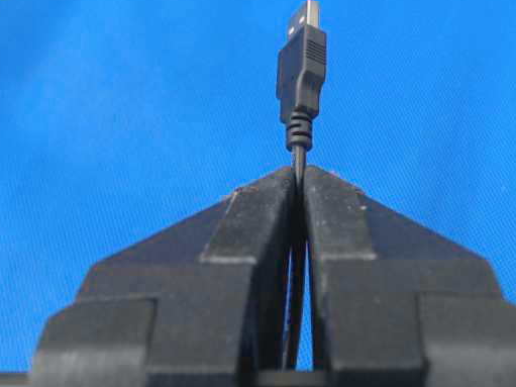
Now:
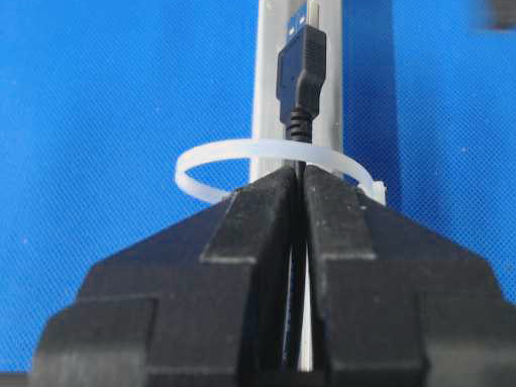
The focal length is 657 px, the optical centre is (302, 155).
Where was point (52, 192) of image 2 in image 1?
hidden
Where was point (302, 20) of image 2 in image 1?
moved
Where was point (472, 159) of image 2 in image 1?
out of view
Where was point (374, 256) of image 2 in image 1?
on the gripper
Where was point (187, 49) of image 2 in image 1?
out of view
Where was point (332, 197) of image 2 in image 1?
on the gripper
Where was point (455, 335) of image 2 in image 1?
on the gripper
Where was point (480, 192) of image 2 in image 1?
out of view
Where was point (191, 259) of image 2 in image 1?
on the gripper
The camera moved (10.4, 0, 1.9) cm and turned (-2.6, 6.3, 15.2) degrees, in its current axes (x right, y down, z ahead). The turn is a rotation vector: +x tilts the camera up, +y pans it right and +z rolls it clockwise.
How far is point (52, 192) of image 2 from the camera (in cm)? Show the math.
Match in image 1: hidden, so can't triangulate
Estimated depth: about 23.1 cm
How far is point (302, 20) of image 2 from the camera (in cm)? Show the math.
Match in image 1: it moved, so can't triangulate
Estimated depth: about 15.8 cm
